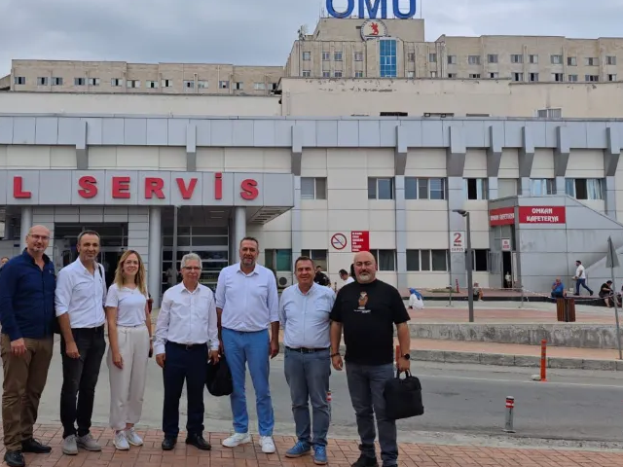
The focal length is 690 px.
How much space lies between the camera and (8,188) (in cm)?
2531

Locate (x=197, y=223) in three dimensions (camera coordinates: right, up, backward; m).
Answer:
(-6.01, 0.53, -35.90)

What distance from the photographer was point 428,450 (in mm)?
7288

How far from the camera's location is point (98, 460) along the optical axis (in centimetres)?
608

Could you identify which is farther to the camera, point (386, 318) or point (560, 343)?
point (560, 343)

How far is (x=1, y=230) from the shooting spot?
46.6m

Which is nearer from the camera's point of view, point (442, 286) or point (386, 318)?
point (386, 318)

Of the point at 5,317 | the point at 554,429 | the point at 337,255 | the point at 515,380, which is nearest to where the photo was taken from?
the point at 5,317

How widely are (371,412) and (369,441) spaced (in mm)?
247

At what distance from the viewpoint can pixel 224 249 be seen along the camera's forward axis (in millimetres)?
34654

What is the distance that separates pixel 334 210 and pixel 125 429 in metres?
33.0

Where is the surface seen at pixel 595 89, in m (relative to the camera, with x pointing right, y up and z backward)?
(22.44, 11.55, -56.46)

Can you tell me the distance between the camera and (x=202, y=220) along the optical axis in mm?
35022

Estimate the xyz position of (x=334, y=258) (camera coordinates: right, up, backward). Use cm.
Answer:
(123, -136, -3890)

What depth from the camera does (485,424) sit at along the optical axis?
914 centimetres

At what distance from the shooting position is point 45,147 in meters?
35.9

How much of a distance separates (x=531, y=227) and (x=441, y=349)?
23.6m

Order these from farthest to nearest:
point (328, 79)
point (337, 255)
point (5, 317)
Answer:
point (328, 79) → point (337, 255) → point (5, 317)

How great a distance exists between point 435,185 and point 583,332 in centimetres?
2323

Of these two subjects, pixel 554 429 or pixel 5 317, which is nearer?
pixel 5 317

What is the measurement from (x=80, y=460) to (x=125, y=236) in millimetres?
22974

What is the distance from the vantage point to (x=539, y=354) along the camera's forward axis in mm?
15914

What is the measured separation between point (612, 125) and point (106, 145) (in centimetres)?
2911
